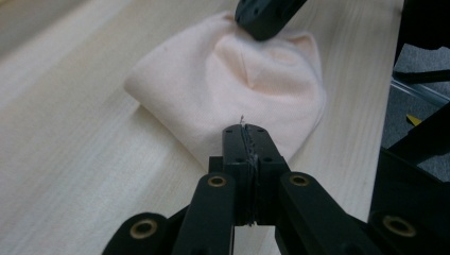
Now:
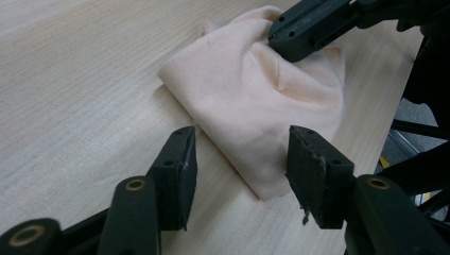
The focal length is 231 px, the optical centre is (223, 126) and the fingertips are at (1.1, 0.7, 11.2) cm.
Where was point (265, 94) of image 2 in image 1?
[236, 93]
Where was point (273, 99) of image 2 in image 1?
[244, 97]
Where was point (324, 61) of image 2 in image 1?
[296, 51]
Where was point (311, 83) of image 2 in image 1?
[281, 75]
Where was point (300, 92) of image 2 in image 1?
[271, 87]
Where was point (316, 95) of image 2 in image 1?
[288, 87]
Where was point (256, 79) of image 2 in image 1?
[223, 79]
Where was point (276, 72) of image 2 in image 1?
[243, 70]
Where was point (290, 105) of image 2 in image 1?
[263, 101]
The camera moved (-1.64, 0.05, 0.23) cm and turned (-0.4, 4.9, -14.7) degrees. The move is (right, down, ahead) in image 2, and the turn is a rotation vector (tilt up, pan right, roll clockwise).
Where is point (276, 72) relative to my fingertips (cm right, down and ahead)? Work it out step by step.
In image 1: (243, 70)
Lens distortion: small
With the camera's turn undone = (243, 70) rotated by (0.4, -4.9, 14.7) degrees = (237, 73)
Shift in x = 237 - 276 = -39 px
Pixels from centre = 237 - 223 = 14 px
Depth = (focal length × move right - pixels from centre × move ahead) / shift = (231 × (-1.64) - 14 × 0.23) / (-39) = (-378.84 - 3.22) / (-39) = -382.06 / (-39) = 9.8 cm
Right of the camera = (x - centre x) × depth / focal length = (276 - 223) × 9.8 / 231 = 2.2 cm
Down from the camera = (y - centre y) × depth / focal length = (72 - 126) × 9.8 / 231 = -2.3 cm
From the fingertips = (right, down, depth) - fingertips = (2.2, -2.3, 9.8) - (1.1, 0.7, 11.2) = (1.1, -3.0, -1.4) cm
Between the fingers? no
